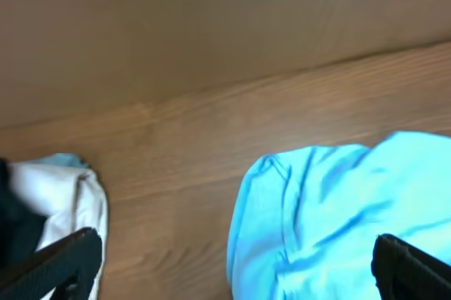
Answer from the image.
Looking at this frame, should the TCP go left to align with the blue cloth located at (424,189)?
no
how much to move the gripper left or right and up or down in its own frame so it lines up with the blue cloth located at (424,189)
Move 28.1cm to the right and 17.9cm down.
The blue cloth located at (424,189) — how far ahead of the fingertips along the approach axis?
28.4cm or so.
